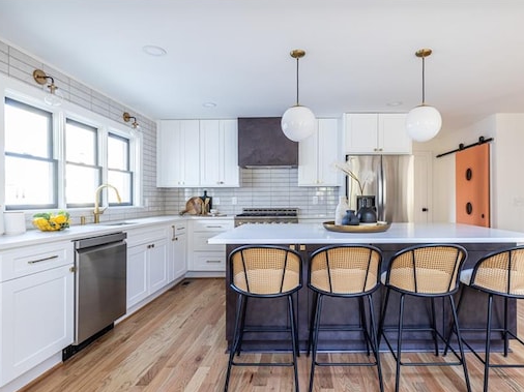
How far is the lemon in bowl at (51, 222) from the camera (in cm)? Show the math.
Opposite edges: (32, 223), (70, 219)
Real size ≈ 29.1 cm
Apparent size = √((70 − 32)² + (223 − 219)²) = 38 px
Focal length ≈ 300 px
Distance = focal length × real size / apparent size = 300 × 29.1 / 38 = 229.7 cm
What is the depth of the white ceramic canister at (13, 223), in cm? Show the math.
Opposite edges: (14, 211), (14, 235)
Real size ≈ 16.5 cm
Apparent size = 235 − 211 = 24 px
Distance = focal length × real size / apparent size = 300 × 16.5 / 24 = 206.2 cm
